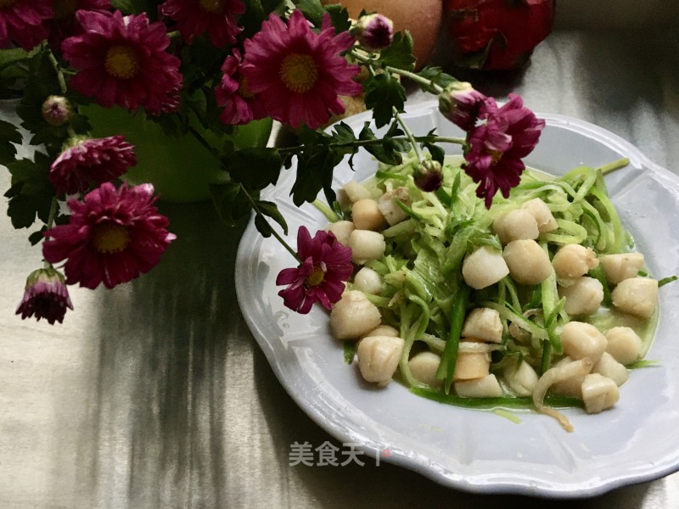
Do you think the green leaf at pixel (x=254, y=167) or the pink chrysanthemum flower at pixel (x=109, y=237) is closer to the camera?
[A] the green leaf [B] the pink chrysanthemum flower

[B]

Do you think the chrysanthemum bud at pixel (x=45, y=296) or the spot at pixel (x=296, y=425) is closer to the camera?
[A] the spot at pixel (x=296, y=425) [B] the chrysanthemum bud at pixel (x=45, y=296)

[B]

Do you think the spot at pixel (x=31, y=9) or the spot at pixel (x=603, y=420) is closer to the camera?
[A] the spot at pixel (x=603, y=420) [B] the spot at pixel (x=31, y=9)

[B]

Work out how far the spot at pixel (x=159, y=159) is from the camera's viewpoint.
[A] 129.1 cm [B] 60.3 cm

[B]

